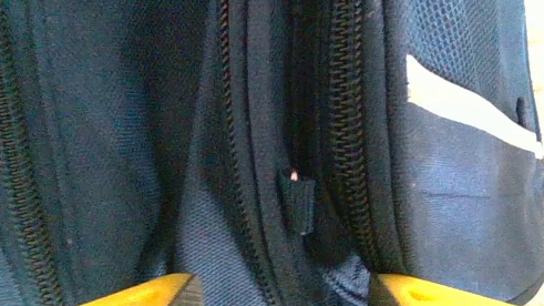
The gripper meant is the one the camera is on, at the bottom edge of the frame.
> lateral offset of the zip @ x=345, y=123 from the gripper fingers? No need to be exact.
1 cm right
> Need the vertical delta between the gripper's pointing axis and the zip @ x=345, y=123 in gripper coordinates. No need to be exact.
3 cm up
